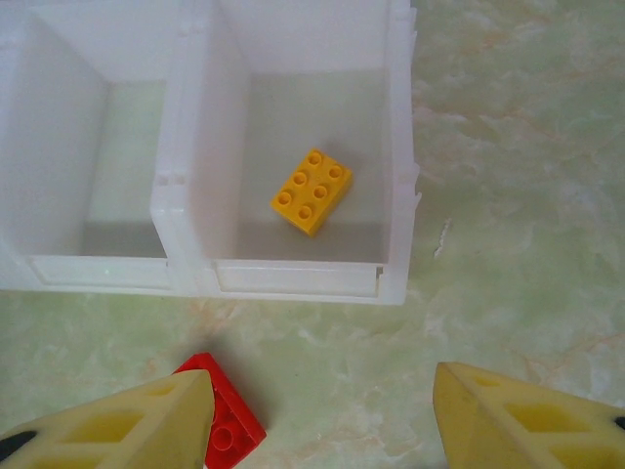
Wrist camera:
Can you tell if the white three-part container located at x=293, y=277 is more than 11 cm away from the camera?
yes
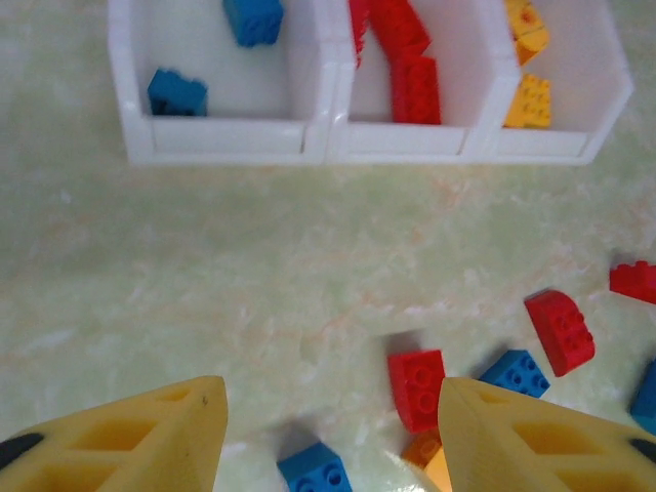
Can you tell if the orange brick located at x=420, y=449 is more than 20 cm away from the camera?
yes
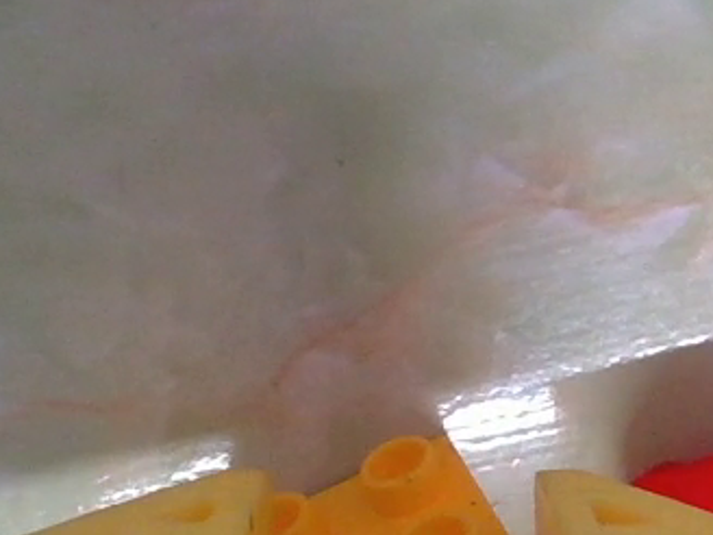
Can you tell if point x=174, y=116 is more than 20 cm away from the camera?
no
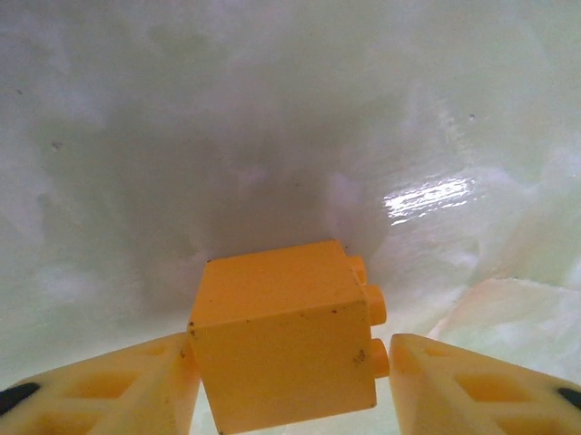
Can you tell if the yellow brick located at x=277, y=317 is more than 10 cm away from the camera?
no
